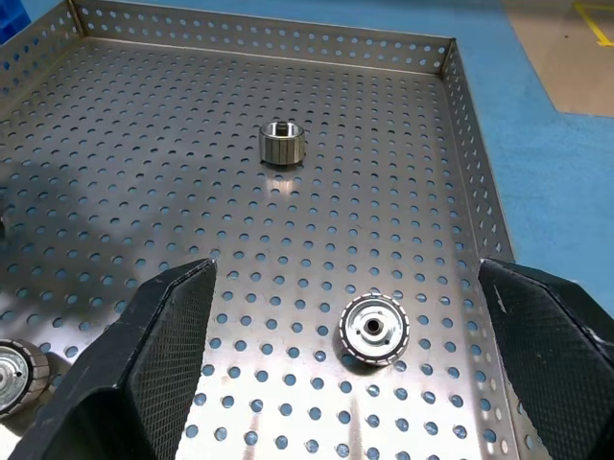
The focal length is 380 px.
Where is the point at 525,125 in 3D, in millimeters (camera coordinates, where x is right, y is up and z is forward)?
(213, 101, 357)

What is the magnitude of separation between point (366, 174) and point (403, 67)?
175mm

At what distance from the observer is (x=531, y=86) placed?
0.400 metres

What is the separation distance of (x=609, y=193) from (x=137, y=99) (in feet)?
1.366

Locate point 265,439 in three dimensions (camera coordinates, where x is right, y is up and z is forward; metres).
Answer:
(-0.018, -0.103, 0.185)

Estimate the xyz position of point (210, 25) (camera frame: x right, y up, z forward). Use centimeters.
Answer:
(-9.7, 21.6, 39.3)

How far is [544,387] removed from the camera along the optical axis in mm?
73

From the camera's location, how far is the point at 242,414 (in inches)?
7.55

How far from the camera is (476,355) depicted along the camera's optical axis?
0.214 m

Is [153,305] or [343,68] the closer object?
[153,305]

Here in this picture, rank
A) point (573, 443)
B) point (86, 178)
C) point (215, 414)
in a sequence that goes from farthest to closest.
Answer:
point (86, 178), point (215, 414), point (573, 443)

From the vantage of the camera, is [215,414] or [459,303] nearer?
[215,414]

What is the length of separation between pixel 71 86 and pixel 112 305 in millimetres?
247

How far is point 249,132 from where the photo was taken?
1.079 feet

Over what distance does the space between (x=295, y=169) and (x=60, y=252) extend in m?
0.175

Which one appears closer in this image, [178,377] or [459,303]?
[178,377]

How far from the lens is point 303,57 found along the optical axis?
0.408 m

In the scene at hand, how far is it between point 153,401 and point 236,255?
19.2cm

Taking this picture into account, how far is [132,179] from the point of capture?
11.31 inches

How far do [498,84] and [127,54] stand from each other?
39.6cm

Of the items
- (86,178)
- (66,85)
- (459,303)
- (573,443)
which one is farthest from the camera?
(66,85)

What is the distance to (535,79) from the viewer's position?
0.410 meters

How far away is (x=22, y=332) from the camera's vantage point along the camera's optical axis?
0.210 metres
